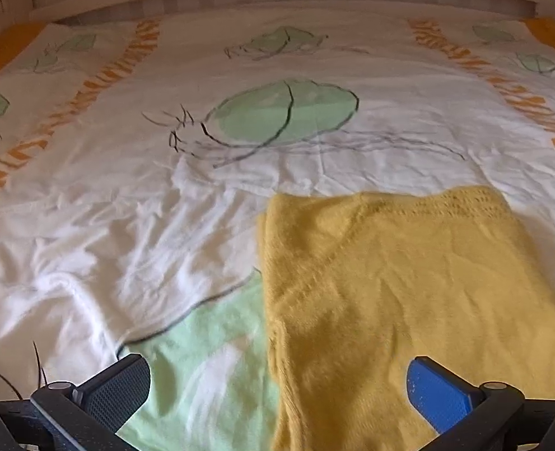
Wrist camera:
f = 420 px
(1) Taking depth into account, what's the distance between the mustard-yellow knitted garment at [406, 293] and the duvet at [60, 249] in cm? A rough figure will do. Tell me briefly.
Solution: Around 29 centimetres, point to point.
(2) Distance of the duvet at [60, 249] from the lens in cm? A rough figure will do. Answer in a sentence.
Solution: It's roughly 33 centimetres from the lens.
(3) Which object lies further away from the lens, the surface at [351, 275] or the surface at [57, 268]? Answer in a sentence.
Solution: The surface at [57, 268], it's more distant.
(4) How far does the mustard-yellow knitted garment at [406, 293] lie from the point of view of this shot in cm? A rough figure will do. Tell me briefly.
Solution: Around 23 centimetres.
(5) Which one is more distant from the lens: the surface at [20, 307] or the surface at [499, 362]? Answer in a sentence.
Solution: That would be the surface at [20, 307].
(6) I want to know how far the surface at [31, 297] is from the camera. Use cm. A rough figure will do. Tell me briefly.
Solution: Looks like 28 centimetres.
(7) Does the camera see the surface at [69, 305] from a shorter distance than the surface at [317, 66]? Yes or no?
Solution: yes
